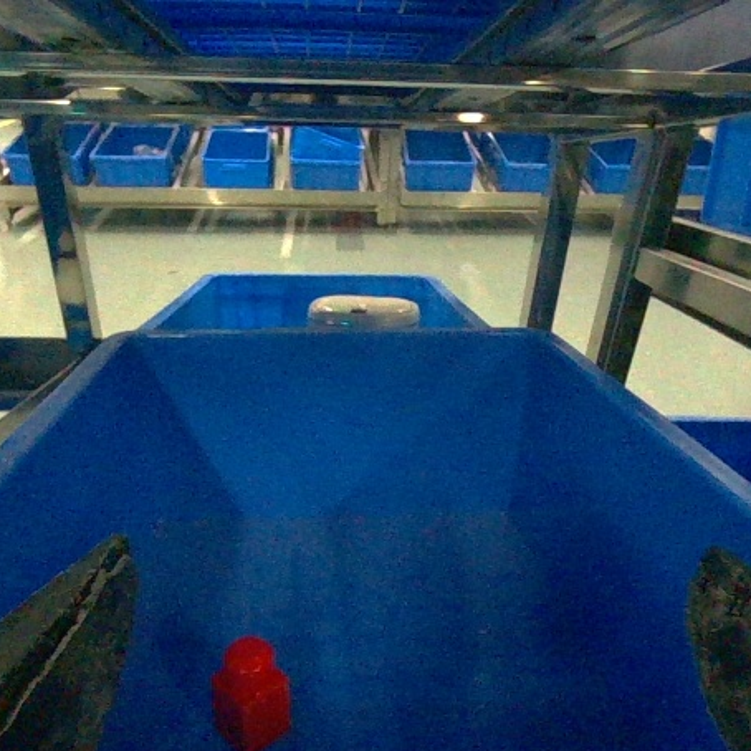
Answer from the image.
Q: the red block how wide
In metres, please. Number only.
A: 0.045
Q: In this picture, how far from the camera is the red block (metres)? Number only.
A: 0.341
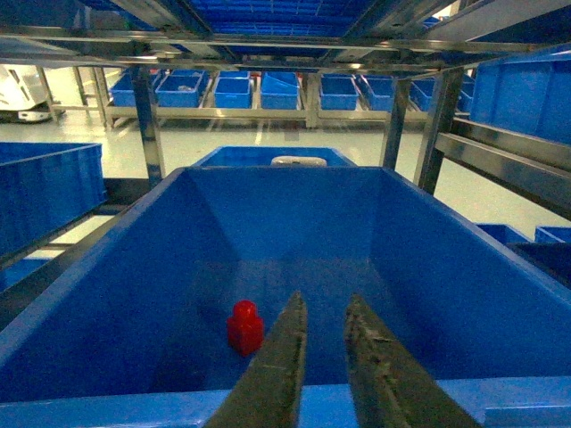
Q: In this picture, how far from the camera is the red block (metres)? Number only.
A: 0.395
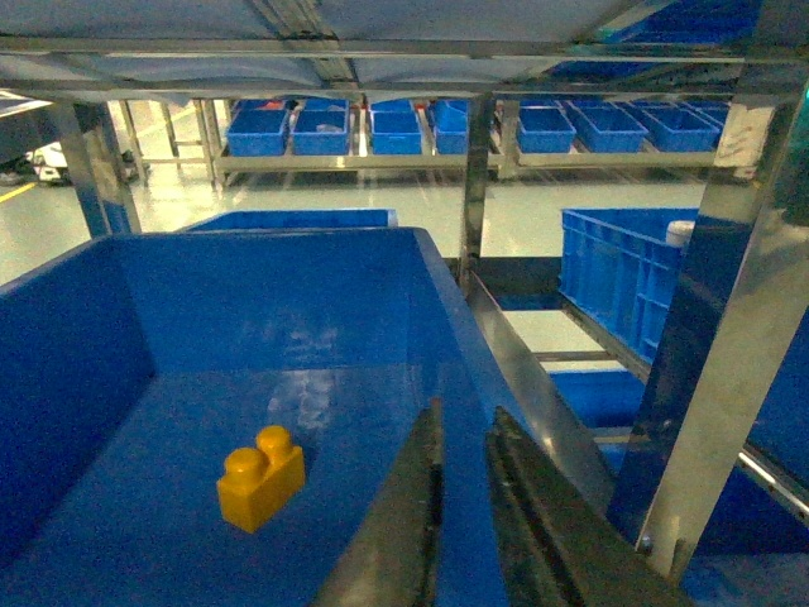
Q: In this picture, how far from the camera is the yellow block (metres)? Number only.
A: 0.377
